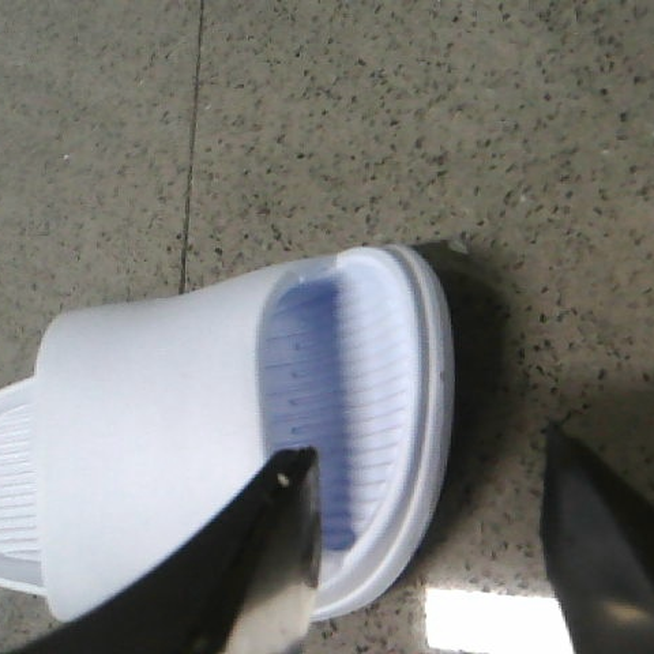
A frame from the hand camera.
With respect to the gripper, is the slipper located on the left or on the right?
A. right
B. left
B
Is the slipper still farther away than 4 inches along the line the tool tip is pointing?
A. Yes
B. No
B
